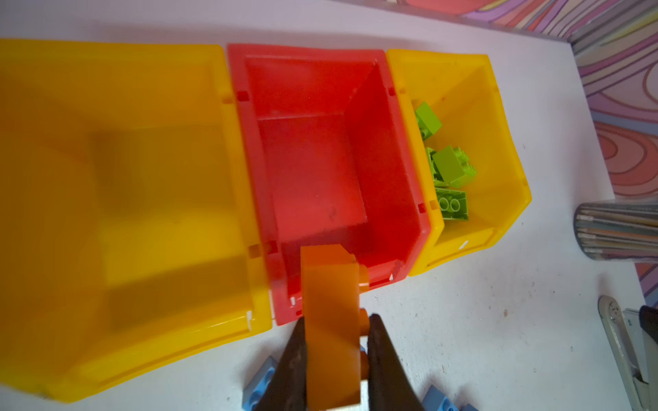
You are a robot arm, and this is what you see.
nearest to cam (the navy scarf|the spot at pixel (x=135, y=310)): not found
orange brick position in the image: (x=329, y=302)
